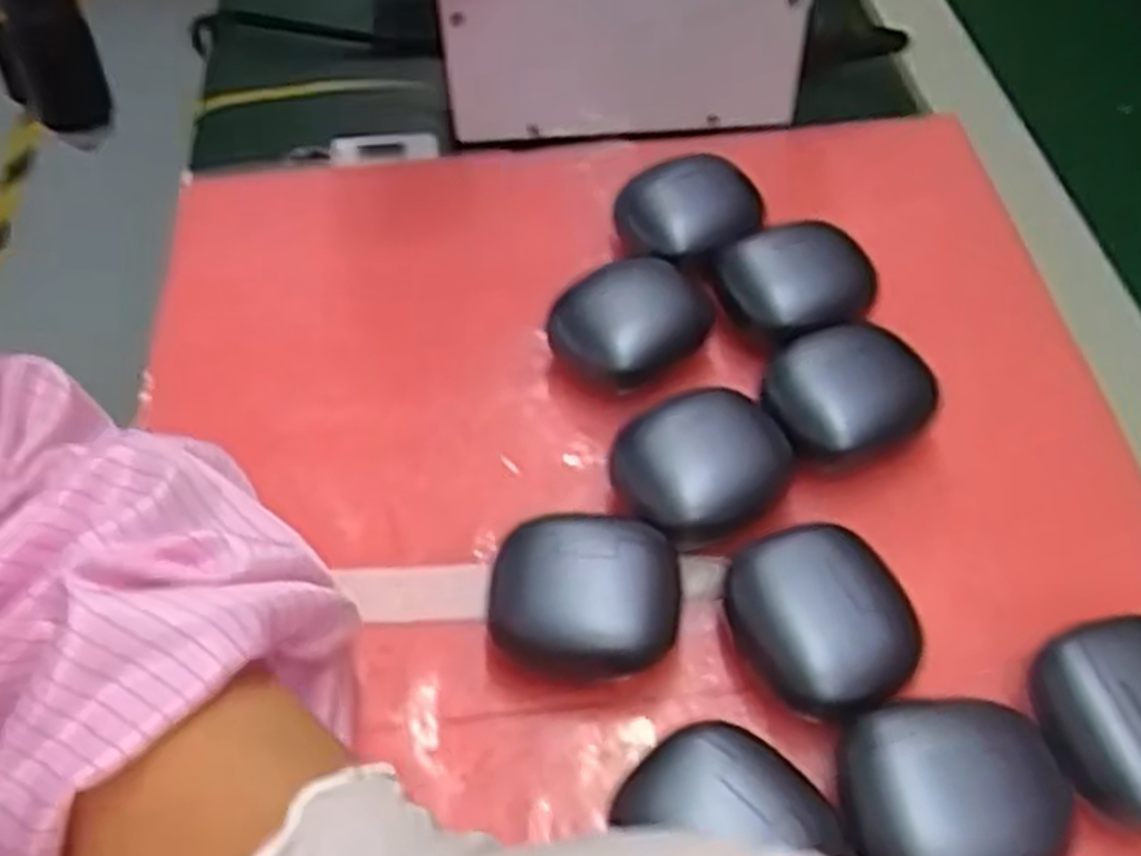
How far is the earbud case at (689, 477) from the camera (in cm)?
34.3
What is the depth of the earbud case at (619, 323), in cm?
38.7
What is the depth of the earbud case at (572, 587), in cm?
31.5
